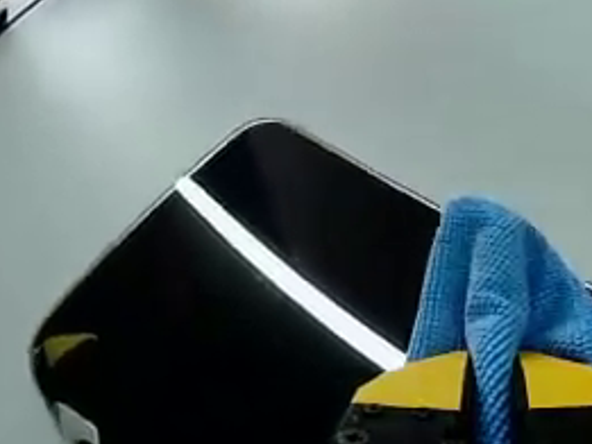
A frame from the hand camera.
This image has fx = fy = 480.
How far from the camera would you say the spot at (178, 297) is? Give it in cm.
16.9 cm
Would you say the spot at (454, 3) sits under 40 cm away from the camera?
yes
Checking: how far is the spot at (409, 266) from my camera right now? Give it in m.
0.150 m
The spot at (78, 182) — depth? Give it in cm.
23.1 cm
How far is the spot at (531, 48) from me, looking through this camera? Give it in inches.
7.8 in
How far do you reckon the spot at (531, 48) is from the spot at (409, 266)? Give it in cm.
13.3 cm
